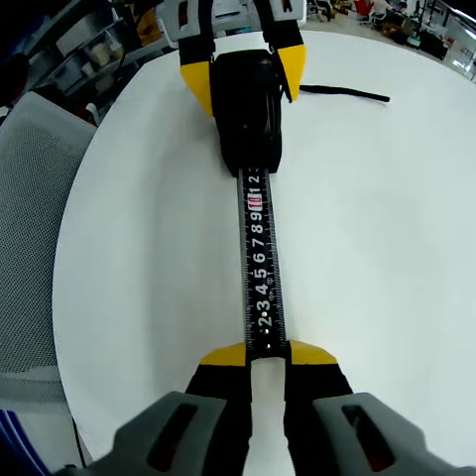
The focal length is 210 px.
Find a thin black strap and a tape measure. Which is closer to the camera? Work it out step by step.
Thin black strap: pixel (317, 89), depth ≈ 18.8 cm
Tape measure: pixel (260, 258), depth ≈ 12.9 cm
Compare the depths: 12.9 < 18.8
Answer: tape measure
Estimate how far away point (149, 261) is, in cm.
14.6
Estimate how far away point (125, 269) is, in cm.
14.6
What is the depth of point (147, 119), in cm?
20.4
